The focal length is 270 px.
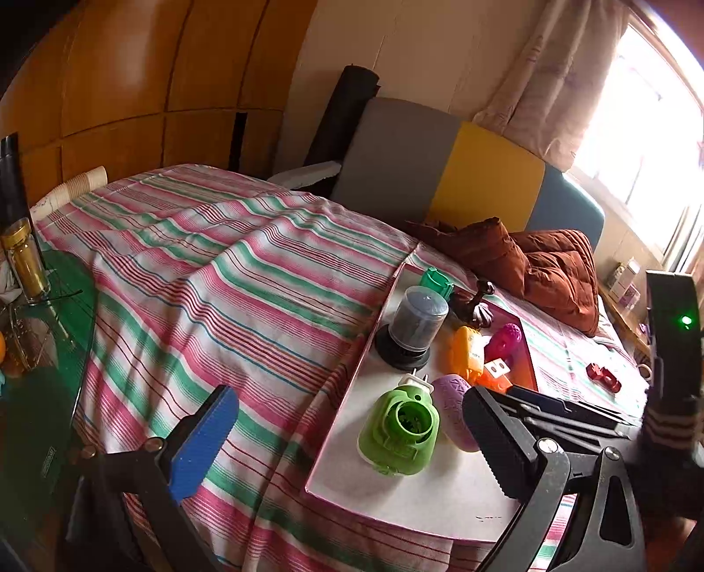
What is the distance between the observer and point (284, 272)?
0.325 metres

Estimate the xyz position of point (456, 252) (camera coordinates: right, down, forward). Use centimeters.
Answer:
(20.1, -10.3, 46.9)

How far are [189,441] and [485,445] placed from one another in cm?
10.4

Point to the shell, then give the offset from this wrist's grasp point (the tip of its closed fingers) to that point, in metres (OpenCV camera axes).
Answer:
(453, 409), offset (0.084, 0.047, 0.065)

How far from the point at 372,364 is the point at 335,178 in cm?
95.1

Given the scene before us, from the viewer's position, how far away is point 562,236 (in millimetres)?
600

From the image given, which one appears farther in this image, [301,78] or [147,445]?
[301,78]

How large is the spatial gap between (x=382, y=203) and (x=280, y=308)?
839 mm

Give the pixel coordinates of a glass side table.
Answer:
(53, 308)

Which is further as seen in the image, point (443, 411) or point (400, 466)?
point (443, 411)

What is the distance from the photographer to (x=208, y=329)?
22.4 centimetres

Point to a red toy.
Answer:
(603, 375)

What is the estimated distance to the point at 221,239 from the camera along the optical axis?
1.138ft

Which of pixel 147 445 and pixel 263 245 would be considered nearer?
pixel 147 445

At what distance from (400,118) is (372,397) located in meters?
1.045

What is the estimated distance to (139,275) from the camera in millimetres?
252

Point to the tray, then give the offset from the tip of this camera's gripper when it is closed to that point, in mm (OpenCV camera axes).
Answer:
(431, 492), offset (61, 102, 28)

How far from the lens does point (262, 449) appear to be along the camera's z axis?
0.160 m

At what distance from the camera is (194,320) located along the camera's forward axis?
0.735 feet

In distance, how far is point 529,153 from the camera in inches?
29.87

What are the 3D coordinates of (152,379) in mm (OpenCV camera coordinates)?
(-155, 57, 166)
